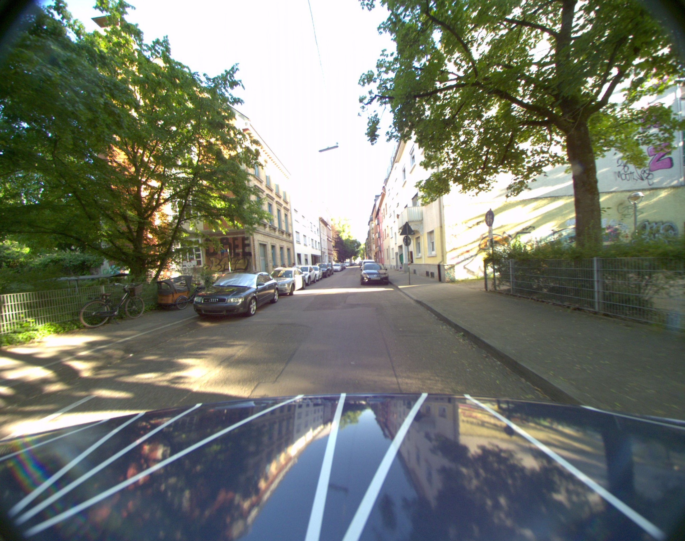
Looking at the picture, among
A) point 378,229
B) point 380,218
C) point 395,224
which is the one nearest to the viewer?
point 395,224

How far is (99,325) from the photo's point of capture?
273 inches

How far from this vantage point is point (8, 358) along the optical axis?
497 centimetres

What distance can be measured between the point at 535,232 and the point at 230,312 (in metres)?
14.0

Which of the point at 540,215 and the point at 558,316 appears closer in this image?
the point at 558,316

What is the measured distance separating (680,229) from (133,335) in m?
22.6

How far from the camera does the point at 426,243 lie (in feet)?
52.3

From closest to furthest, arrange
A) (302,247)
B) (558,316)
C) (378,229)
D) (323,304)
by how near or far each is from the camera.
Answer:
(558,316), (323,304), (302,247), (378,229)

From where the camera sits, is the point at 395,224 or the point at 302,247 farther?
the point at 302,247

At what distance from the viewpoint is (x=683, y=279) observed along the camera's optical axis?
131 inches

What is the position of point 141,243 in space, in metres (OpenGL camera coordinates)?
(-9.74, 1.45, -11.57)

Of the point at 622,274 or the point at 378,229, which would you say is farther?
the point at 378,229

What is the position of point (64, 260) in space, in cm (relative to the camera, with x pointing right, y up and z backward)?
(-2003, 92, -1728)

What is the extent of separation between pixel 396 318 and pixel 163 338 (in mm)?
6267

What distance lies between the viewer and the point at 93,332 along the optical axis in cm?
651

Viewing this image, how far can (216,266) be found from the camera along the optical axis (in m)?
17.3

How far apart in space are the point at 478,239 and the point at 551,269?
23.3 feet

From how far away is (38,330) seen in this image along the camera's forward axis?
19.9 ft

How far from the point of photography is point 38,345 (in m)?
5.62

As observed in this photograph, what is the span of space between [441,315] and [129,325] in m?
9.48

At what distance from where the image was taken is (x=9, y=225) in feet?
23.3

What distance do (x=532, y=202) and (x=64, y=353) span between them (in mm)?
17608

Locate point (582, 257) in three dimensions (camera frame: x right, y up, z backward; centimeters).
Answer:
(525, 34, -528)
